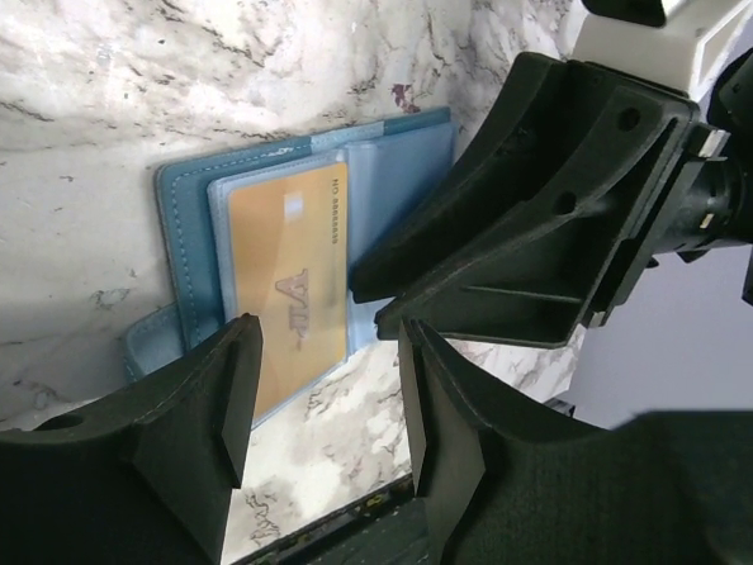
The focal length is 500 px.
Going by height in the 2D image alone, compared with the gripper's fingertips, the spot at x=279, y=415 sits lower.
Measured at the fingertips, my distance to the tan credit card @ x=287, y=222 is 41mm.
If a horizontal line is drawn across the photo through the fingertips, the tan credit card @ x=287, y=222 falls above it.
